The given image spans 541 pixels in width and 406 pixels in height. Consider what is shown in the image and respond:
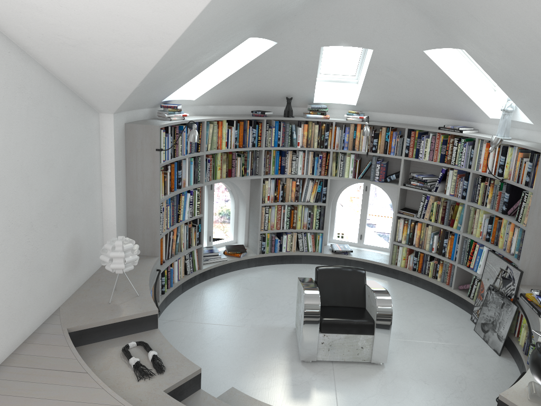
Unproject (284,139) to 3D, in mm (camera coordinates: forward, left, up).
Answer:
(6216, -186, 659)

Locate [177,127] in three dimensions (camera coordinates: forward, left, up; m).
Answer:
(5.04, 1.00, 0.66)

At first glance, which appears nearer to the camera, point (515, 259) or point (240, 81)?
point (515, 259)

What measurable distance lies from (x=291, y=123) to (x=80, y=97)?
307 cm

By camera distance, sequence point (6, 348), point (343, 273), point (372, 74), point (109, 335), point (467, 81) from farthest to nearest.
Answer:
point (372, 74) > point (467, 81) > point (343, 273) > point (109, 335) > point (6, 348)

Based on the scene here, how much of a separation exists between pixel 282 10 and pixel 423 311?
3.72 metres

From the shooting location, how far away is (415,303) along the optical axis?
5676mm

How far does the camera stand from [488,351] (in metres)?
4.75

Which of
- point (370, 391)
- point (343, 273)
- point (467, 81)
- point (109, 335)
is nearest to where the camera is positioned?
point (109, 335)

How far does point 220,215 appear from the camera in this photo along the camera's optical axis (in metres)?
27.0

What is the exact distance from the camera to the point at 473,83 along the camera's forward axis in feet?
16.9

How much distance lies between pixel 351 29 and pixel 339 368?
3.36 m

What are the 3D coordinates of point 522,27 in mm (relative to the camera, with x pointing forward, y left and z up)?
(2985, -1605, 1027)

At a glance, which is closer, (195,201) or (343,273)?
(343,273)

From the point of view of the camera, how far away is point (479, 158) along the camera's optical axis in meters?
5.30

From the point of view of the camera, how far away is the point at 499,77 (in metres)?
4.33

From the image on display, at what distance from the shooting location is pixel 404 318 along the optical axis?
209 inches

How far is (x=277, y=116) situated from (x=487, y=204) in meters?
2.79

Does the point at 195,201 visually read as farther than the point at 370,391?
Yes

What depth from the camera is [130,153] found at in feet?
15.2

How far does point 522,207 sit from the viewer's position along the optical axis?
4.69 m

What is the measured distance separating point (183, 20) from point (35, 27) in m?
0.92

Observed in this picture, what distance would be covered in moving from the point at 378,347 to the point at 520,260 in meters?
1.69
